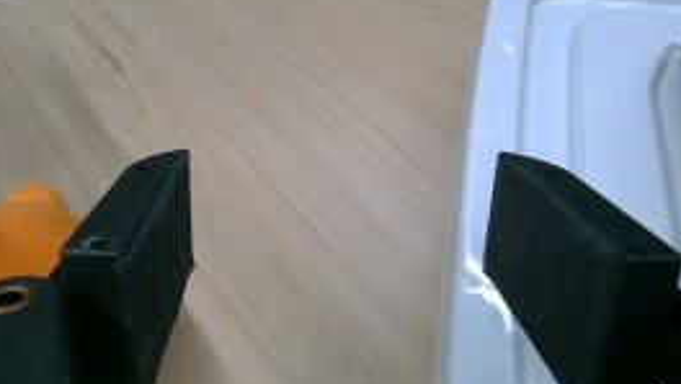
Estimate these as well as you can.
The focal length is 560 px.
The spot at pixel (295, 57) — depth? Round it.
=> The depth is 0.43 m.
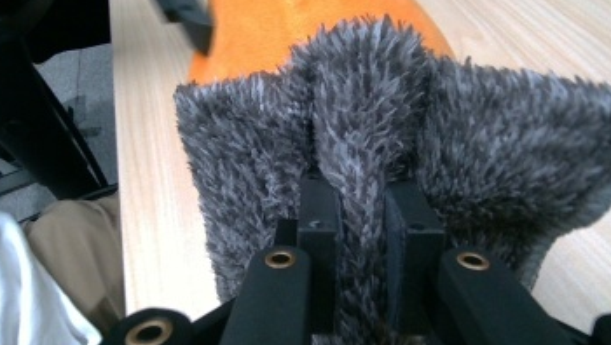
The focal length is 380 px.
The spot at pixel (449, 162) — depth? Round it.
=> The depth is 0.08 m.
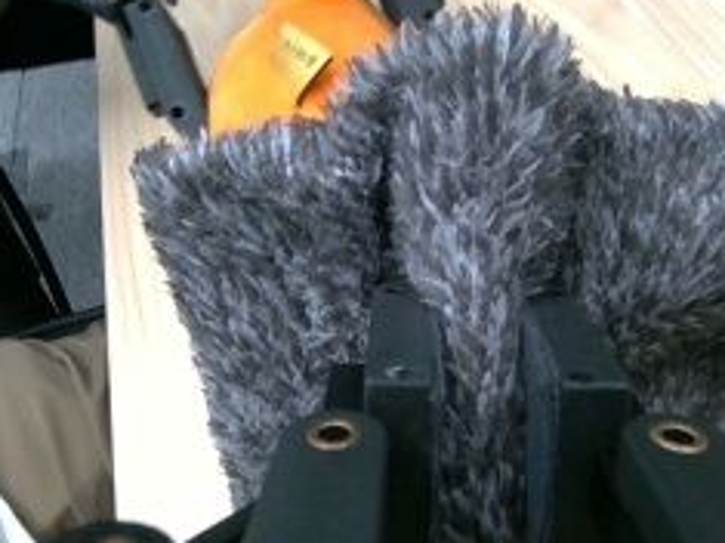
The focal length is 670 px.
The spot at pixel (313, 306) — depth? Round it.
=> The depth is 0.09 m.
